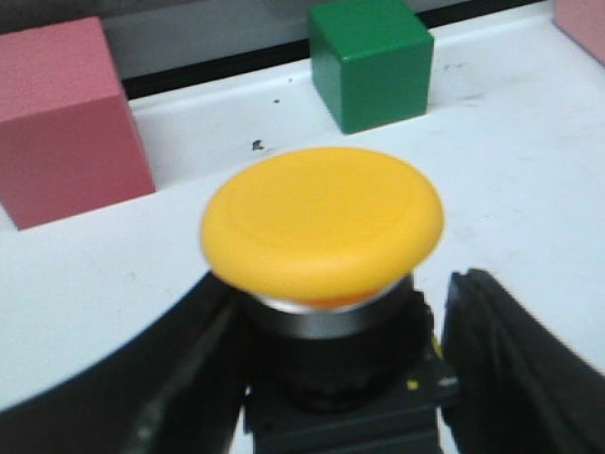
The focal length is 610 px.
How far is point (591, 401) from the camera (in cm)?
7.6
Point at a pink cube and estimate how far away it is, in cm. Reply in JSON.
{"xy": [51, 137], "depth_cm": 23.8}
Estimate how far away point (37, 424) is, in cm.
6.6
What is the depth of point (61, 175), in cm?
25.2
